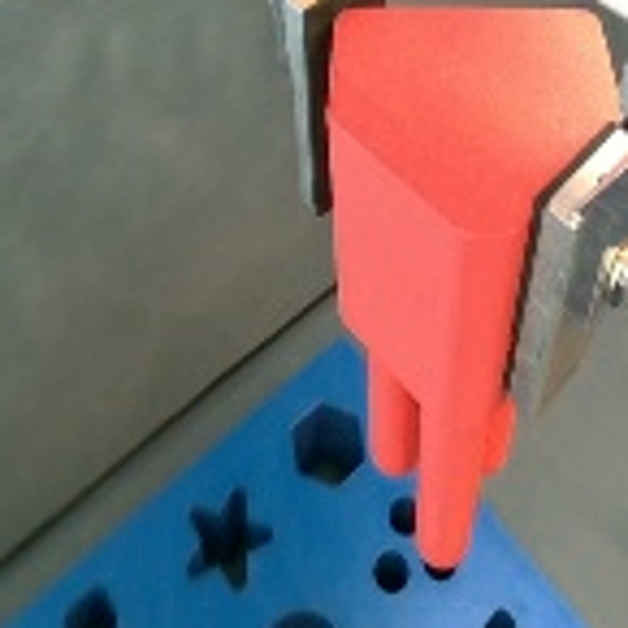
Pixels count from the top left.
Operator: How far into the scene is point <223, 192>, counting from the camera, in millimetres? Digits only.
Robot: 461
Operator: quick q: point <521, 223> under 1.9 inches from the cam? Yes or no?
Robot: no
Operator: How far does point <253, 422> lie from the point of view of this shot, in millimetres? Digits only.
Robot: 390
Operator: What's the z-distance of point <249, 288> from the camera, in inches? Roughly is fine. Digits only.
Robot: 19
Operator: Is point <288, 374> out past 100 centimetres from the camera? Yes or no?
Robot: no
